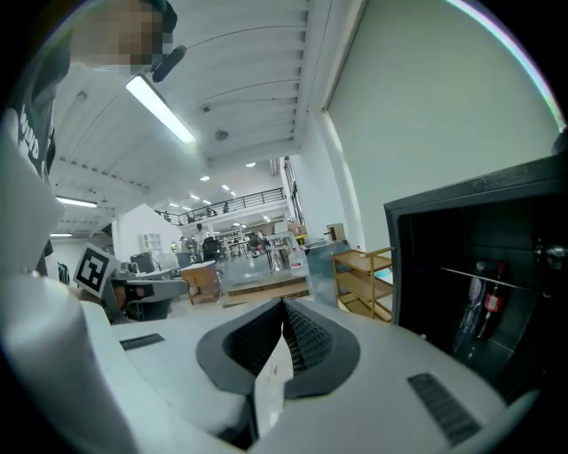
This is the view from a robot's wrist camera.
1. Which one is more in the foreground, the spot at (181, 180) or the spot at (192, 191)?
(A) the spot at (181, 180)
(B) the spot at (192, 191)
A
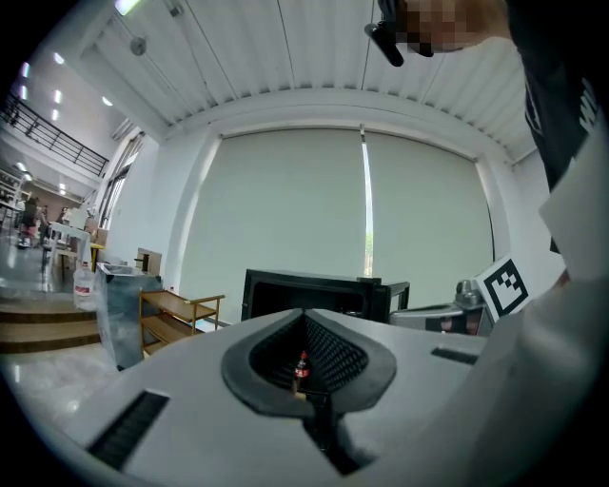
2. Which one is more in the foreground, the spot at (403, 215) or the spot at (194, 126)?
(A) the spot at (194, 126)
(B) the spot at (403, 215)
B
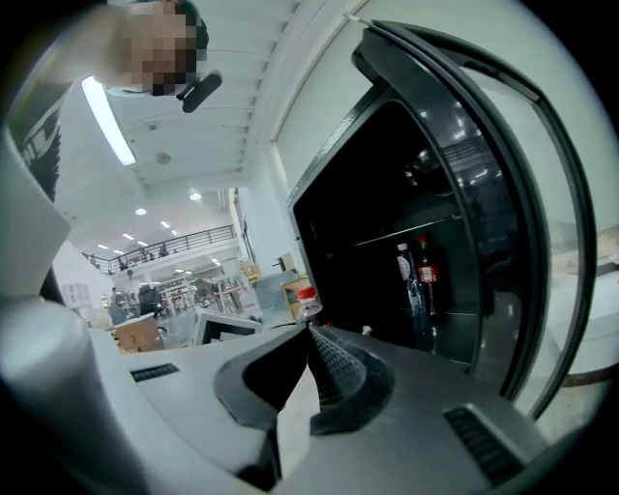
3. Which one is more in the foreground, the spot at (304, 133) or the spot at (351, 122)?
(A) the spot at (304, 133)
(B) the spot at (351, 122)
B
